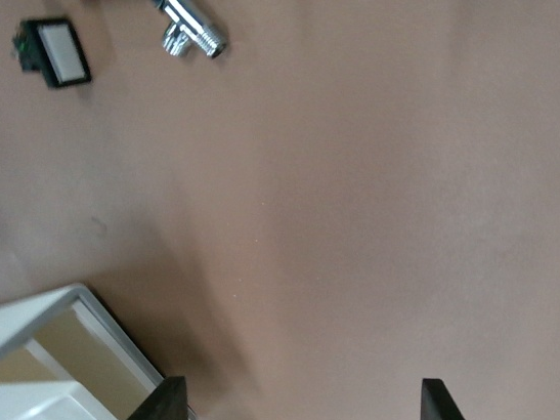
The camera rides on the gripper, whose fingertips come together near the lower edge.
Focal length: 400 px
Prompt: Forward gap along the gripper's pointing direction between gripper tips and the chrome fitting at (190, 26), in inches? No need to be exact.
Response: 5

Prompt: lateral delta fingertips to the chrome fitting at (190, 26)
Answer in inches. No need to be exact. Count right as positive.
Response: -3

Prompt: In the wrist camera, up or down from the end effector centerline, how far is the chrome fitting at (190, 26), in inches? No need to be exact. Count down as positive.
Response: -8

